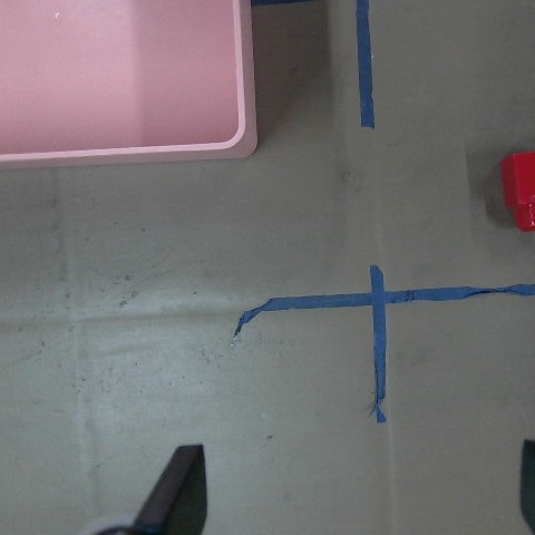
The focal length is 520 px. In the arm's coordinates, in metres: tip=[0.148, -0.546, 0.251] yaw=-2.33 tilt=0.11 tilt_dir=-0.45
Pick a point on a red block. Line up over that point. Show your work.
Red block: pixel (532, 175)
Going straight down, the gripper lands at: (349, 337)
Offset right in the image ~ 0.134 m
Offset up in the image ~ 0.119 m
Image right, in the arm's axes = (cos(yaw), sin(yaw)) = (cos(-2.33), sin(-2.33)) = (-0.688, -0.725)
Image up, in the arm's axes = (-sin(yaw), cos(yaw)) = (0.725, -0.688)
Move = offset right * image right + offset up * image up = 0.134 * (-0.688, -0.725) + 0.119 * (0.725, -0.688) = (-0.006, -0.179) m
Goal = tip + move = (0.148, -0.546) + (-0.006, -0.179) = (0.142, -0.725) m
Distance to move = sqrt((-0.006)**2 + (-0.179)**2) = 0.179 m
Lined up before moving (within 0.02 m)? 0.179 >= 0.02, so no
